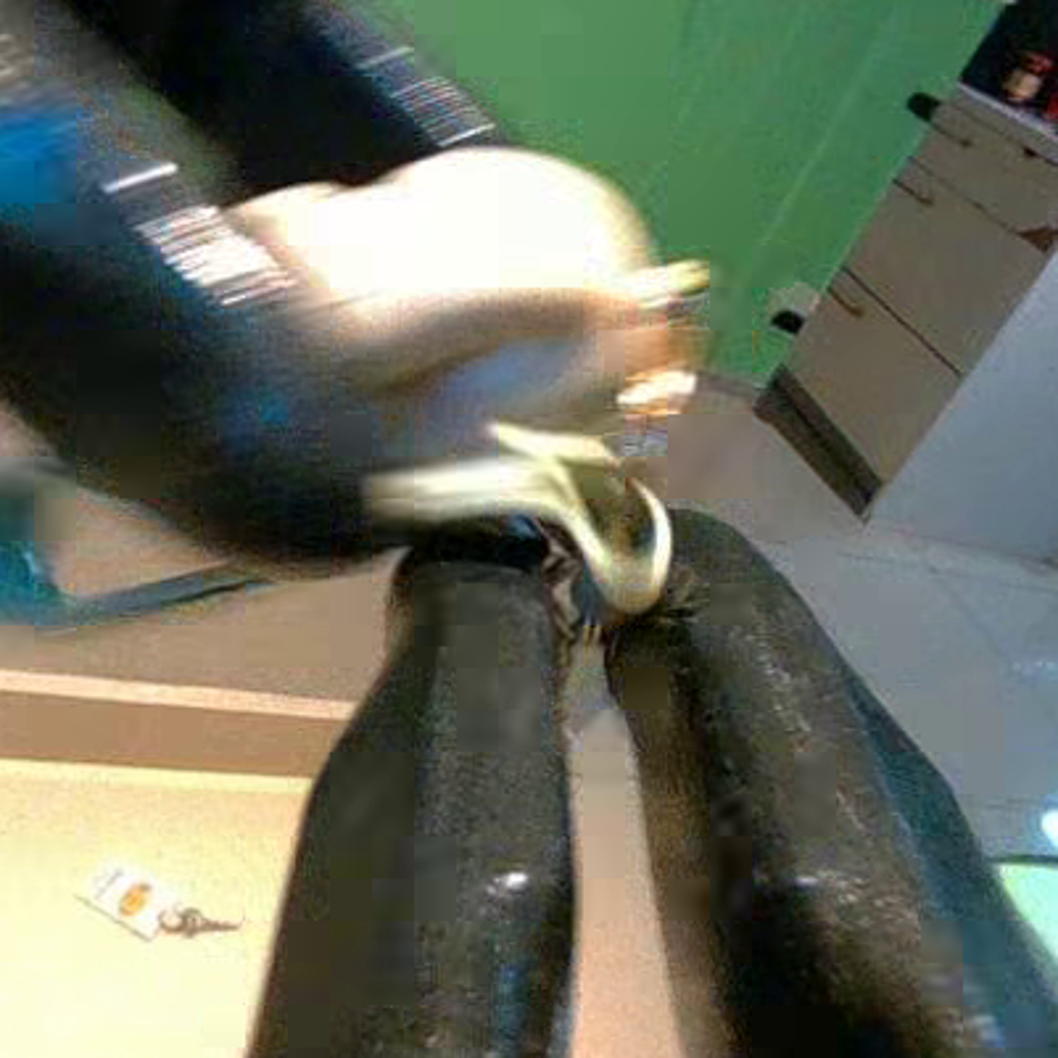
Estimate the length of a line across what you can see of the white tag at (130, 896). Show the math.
Physical size ≈ 6.7 cm
Edge pixels: (96, 874), (160, 916)
Size in pixels = √((160 - 96)² + (916 - 874)²) = 77 px
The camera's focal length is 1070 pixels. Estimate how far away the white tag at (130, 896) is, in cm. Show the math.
Depth = focal length · physical size / size in pixels = 1070 · 6.7 / 77 = 93.1 cm
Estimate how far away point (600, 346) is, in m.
0.085
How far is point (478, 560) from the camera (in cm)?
8.2
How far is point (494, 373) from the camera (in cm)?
8.2
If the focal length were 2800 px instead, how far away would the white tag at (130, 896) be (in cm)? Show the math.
Depth = focal length · physical size / size in pixels = 2800 · 6.7 / 77 = 243.6 cm
